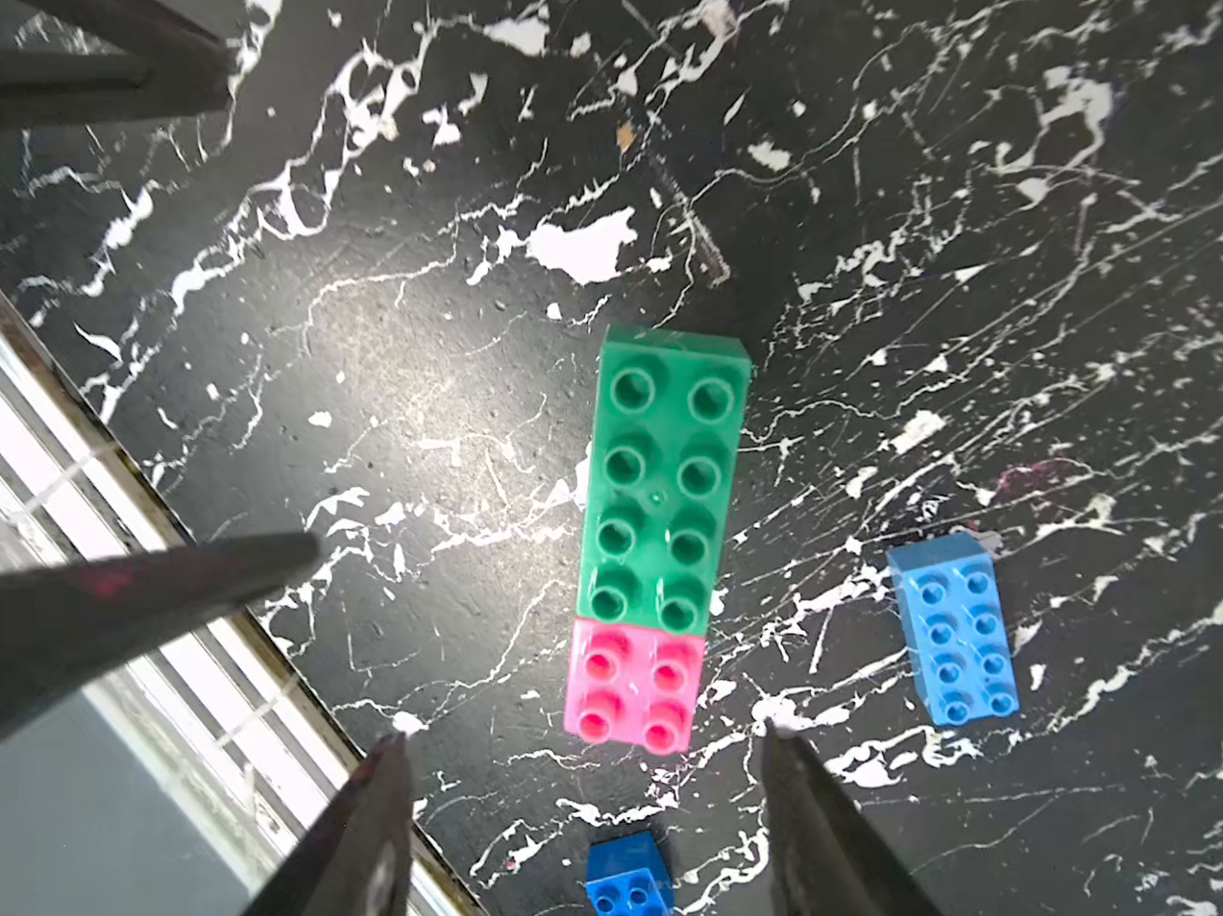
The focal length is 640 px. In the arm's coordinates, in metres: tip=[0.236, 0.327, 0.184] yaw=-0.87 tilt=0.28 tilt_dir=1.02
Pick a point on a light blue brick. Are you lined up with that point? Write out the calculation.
Light blue brick: at (941, 570)
Spot straight below the gripper: (619, 589)
Offset right in the picture: about 0.116 m
Offset up in the picture: about -0.038 m (measured in the arm's xy plane; from this camera angle, the point appears above the landing spot)
Picture right, in the arm's axes = (cos(yaw), sin(yaw)) = (cos(-0.87), sin(-0.87)) = (0.645, -0.764)
Picture up, in the arm's axes = (-sin(yaw), cos(yaw)) = (0.764, 0.645)
Move = offset right * picture right + offset up * picture up = 0.116 * (0.645, -0.764) + (-0.038) * (0.764, 0.645) = (0.046, -0.113) m
Target = tip + move = (0.236, 0.327) + (0.046, -0.113) = (0.282, 0.214) m
Distance to move = sqrt(0.046^2 + (-0.113)^2) = 0.122 m
Lined up (within 0.02 m)? 0.122 >= 0.02, so no
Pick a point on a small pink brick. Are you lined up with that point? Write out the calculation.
Small pink brick: at (634, 670)
Spot straight below the gripper: (619, 589)
Offset right in the picture: about 0.004 m
Offset up in the picture: about -0.022 m
Picture right, in the arm's axes = (cos(yaw), sin(yaw)) = (cos(-0.87), sin(-0.87)) = (0.645, -0.764)
Picture up, in the arm's axes = (-sin(yaw), cos(yaw)) = (0.764, 0.645)
Move = offset right * picture right + offset up * picture up = 0.004 * (0.645, -0.764) + (-0.022) * (0.764, 0.645) = (-0.014, -0.017) m
Target = tip + move = (0.236, 0.327) + (-0.014, -0.017) = (0.222, 0.310) m
Distance to move = sqrt((-0.014)^2 + (-0.017)^2) = 0.022 m
Lined up (within 0.02 m)? 0.022 >= 0.02, so no
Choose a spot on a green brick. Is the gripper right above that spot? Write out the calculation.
Green brick: at (672, 378)
Spot straight below the gripper: (619, 589)
Offset right in the picture: about 0.012 m
Offset up in the picture: about 0.046 m
Picture right, in the arm's axes = (cos(yaw), sin(yaw)) = (cos(-0.87), sin(-0.87)) = (0.645, -0.764)
Picture up, in the arm's axes = (-sin(yaw), cos(yaw)) = (0.764, 0.645)
Move = offset right * picture right + offset up * picture up = 0.012 * (0.645, -0.764) + 0.046 * (0.764, 0.645) = (0.043, 0.021) m
Target = tip + move = (0.236, 0.327) + (0.043, 0.021) = (0.279, 0.348) m
Distance to move = sqrt(0.043^2 + 0.021^2) = 0.048 m
Lined up (within 0.02 m)? 0.048 >= 0.02, so no
